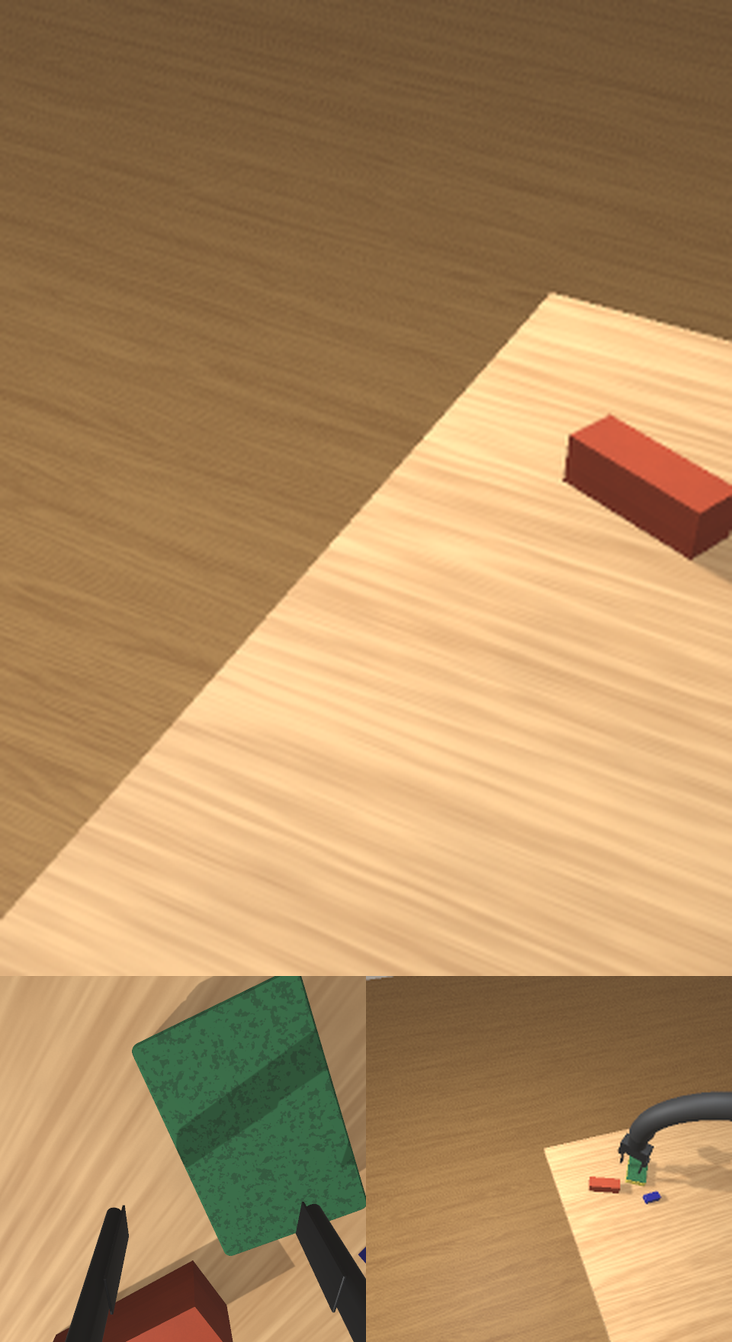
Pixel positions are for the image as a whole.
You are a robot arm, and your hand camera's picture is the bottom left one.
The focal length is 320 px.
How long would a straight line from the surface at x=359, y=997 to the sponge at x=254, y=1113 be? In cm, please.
7.0
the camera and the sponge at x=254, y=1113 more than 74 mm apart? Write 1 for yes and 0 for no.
1
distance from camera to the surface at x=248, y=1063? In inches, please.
4.8
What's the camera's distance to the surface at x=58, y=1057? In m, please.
0.146
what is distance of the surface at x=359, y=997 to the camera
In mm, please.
138
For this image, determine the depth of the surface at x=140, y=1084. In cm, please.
15.0
